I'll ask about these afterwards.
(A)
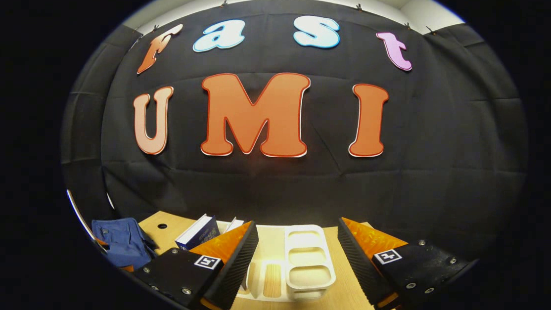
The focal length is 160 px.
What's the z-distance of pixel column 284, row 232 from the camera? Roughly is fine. roughly 14 inches
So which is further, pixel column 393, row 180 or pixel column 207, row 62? pixel column 393, row 180
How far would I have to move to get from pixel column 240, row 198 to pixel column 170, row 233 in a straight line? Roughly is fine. roughly 15 inches
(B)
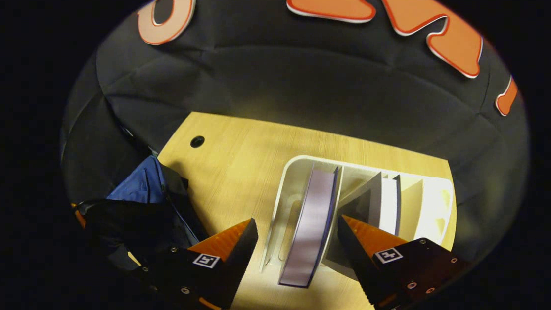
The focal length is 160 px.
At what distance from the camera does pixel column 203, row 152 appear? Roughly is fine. roughly 18 inches
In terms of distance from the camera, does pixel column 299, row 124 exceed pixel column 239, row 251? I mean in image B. yes
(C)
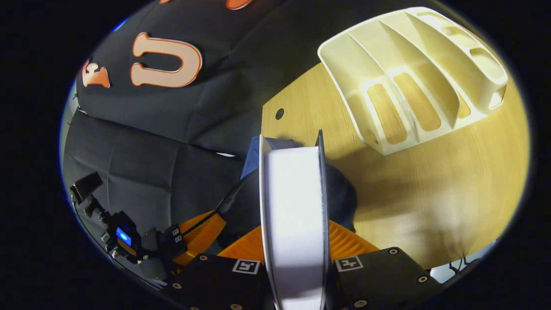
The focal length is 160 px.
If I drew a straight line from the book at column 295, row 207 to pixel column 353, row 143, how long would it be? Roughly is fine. roughly 13 inches
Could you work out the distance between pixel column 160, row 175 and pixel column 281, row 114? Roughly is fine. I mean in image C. roughly 30 inches
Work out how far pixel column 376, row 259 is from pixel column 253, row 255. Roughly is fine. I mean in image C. roughly 3 inches
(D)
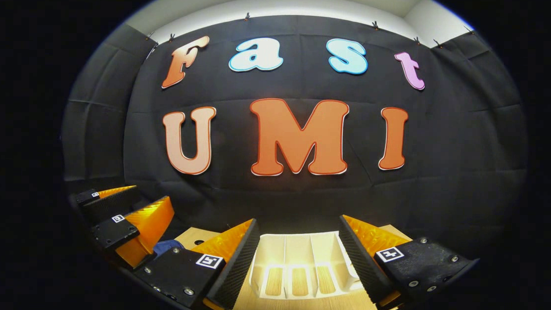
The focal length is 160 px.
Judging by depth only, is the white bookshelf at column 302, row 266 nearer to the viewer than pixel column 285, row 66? yes
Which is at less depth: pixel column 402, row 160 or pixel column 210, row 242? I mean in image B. pixel column 210, row 242
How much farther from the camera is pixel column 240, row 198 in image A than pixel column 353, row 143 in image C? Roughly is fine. 7 inches
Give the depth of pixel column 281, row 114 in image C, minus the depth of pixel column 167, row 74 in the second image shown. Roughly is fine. 10 inches
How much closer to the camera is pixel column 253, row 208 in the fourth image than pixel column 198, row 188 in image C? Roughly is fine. 15 inches
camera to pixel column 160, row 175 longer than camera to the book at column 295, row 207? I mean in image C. yes
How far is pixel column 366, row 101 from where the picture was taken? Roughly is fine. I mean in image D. roughly 20 inches
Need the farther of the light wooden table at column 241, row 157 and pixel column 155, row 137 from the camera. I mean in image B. pixel column 155, row 137
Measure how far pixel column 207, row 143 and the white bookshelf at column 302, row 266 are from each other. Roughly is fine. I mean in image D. roughly 23 inches
